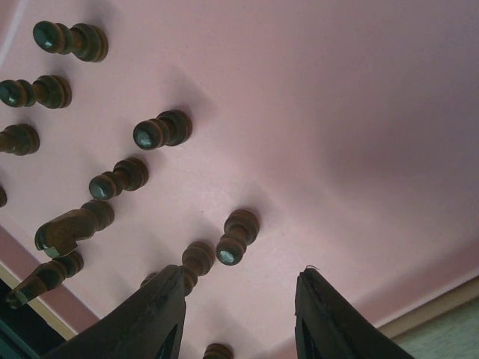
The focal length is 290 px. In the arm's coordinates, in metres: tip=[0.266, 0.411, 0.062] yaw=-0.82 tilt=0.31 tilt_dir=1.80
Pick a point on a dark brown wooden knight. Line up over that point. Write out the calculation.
Dark brown wooden knight: at (57, 237)
Where the gripper would land: (268, 225)
Gap right in the image ≈ -0.087 m
Gap up in the image ≈ -0.002 m
Image right, in the arm's axes = (cos(yaw), sin(yaw)) = (cos(-0.82), sin(-0.82)) = (0.682, -0.731)
Image up, in the arm's axes = (-sin(yaw), cos(yaw)) = (0.731, 0.682)
Move = gap right · image right + gap up · image up = -0.087 · (0.682, -0.731) + (-0.002) · (0.731, 0.682) = (-0.061, 0.062) m
New position = tip + move = (0.266, 0.411) + (-0.061, 0.062) = (0.205, 0.473) m
Length of the move = √((-0.061)² + 0.062²) = 0.087 m
Lined up before moving (within 0.02 m)? 0.087 ≥ 0.02, so no
